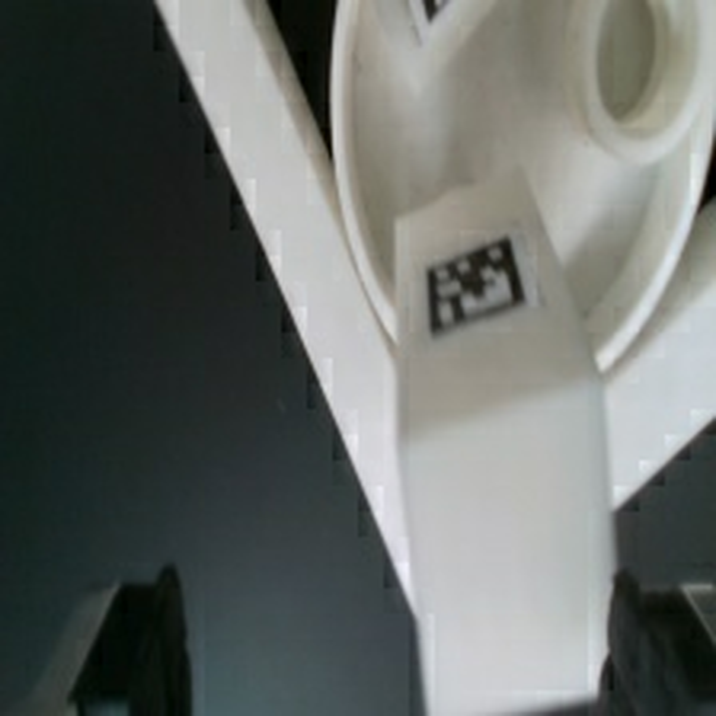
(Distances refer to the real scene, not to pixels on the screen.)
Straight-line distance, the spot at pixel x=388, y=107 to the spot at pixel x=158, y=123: 8 centimetres.
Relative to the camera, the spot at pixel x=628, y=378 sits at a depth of 14 centimetres.
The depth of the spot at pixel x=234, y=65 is 14 centimetres.
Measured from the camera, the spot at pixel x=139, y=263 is 19 centimetres away.
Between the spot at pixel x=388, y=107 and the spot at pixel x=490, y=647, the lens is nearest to the spot at pixel x=490, y=647.
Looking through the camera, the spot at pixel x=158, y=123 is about 18 centimetres away.
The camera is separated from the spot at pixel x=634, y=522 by 18 centimetres.
